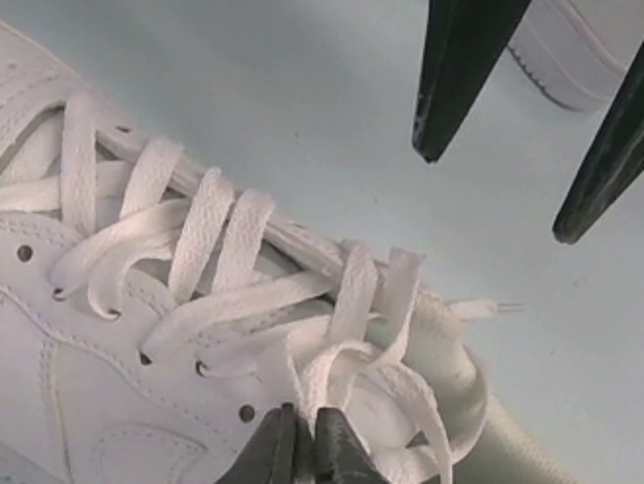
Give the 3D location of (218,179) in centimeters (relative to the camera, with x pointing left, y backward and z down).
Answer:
(2.4, -18.2, -1.4)

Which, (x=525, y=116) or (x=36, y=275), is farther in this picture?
(x=525, y=116)

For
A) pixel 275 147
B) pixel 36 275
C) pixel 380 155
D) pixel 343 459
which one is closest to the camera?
pixel 343 459

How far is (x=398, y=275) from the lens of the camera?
0.576 ft

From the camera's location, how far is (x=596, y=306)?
369mm

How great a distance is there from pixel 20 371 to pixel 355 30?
0.715 feet

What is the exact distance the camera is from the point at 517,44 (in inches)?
15.05

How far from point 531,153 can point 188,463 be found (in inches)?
10.16

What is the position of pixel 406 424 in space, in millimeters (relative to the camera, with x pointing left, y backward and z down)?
(-19, -172, 42)

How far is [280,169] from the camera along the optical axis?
0.994 feet

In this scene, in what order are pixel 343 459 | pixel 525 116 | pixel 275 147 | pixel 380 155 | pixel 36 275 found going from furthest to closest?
pixel 525 116 → pixel 380 155 → pixel 275 147 → pixel 36 275 → pixel 343 459

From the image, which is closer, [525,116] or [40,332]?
[40,332]

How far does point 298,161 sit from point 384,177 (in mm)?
41

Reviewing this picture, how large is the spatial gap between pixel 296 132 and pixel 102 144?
0.430 ft

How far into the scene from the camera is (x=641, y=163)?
183mm

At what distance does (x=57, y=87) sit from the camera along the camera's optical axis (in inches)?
7.70

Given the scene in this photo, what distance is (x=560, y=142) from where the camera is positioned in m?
0.387

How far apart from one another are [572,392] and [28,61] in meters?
0.266

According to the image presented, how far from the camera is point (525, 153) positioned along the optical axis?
373 millimetres

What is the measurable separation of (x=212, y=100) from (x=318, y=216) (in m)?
0.059

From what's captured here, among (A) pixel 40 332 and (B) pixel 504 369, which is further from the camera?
(B) pixel 504 369

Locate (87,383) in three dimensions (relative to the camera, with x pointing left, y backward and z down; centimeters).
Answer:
(5.6, -17.8, 3.3)

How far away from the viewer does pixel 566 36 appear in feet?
1.198
